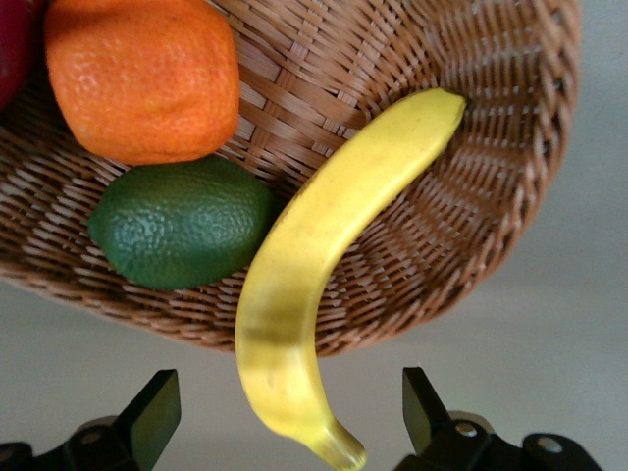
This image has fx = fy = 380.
Camera-to-orange tangerine at (x=142, y=74) range in cm? 12.8 cm
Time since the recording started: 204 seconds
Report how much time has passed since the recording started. 204 seconds have passed since the recording started.
From the camera, how far is the dark green fruit at (x=182, y=221) in cm? 16.7 cm
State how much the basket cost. I can't tell the basket's price from the photo.
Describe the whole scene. A brown woven basket sits on a pale grey surface and holds a yellow banana, an orange fruit, a dark green fruit and part of a red object at the edge. Two black gripper fingers reach in from the bottom of the view.
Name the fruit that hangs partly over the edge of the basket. The banana hangs partly over the edge of the basket.
